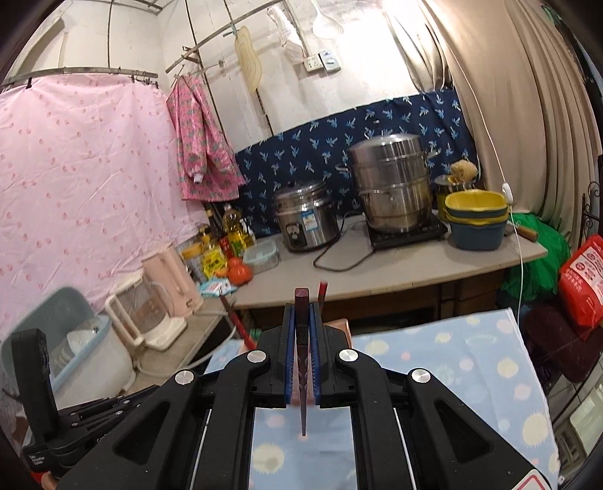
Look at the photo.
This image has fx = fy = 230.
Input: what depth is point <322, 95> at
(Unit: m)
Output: 1.001 m.
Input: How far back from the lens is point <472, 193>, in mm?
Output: 645 mm.
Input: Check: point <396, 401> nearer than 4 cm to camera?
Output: Nope.
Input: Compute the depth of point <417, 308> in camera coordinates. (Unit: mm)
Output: 740 mm.
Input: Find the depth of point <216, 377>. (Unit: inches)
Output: 2.7 in.
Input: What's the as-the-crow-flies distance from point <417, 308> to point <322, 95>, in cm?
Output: 107.7 cm.
